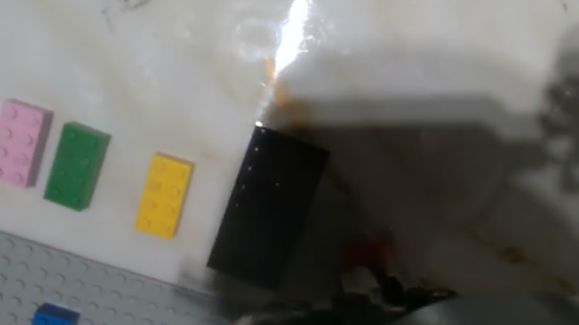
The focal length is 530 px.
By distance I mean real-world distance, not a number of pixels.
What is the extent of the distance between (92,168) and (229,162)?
2.10 inches

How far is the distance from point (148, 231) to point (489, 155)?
0.140m

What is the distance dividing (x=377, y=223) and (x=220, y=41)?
97mm

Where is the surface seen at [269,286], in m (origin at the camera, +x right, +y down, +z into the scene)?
(-0.008, 0.052, 0.224)

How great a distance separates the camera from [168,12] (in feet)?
0.683

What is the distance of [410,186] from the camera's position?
0.721 feet

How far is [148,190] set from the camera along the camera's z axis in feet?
0.691

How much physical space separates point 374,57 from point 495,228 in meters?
0.087

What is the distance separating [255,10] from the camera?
0.683 ft

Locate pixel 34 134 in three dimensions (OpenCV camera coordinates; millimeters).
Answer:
(-99, -11, 208)

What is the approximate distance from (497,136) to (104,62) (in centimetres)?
15.9

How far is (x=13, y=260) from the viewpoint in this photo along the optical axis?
0.735ft

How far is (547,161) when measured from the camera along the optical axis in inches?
8.58

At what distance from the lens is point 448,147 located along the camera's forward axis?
0.217 meters

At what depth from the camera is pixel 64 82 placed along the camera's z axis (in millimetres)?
212

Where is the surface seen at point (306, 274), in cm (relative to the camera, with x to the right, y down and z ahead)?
(0.7, 4.7, 22.6)

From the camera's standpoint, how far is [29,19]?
0.208 m

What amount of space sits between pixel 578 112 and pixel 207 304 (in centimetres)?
16.9
